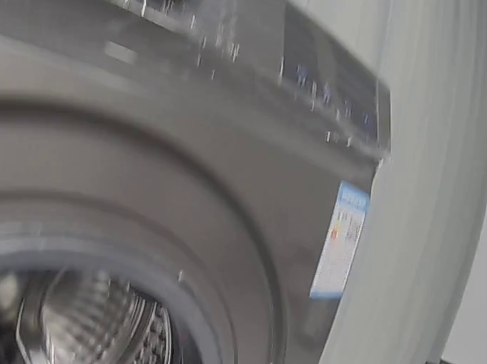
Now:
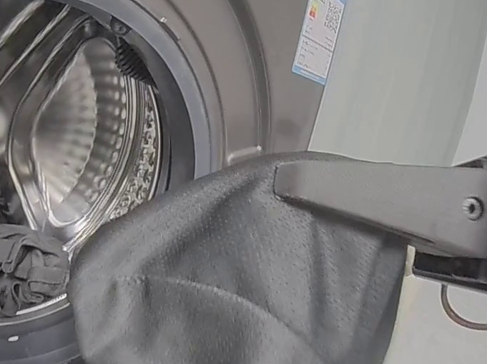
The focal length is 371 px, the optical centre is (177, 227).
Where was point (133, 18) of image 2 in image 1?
[150, 279]
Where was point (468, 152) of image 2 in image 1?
[480, 281]
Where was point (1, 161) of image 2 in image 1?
[9, 328]
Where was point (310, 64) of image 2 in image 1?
[328, 284]
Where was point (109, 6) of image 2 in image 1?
[127, 270]
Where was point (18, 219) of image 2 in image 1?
out of view
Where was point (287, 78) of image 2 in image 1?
[302, 301]
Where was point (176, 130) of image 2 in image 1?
[187, 362]
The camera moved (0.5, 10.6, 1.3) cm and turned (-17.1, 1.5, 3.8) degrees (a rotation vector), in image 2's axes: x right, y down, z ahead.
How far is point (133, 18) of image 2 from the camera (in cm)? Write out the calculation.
Match in image 1: (150, 279)
Lens distortion: too large to triangulate
Depth by eye ~ 23.4 cm
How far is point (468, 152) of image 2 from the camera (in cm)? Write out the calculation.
Match in image 1: (480, 281)
Lens distortion: too large to triangulate
Depth by eye ~ 194.2 cm
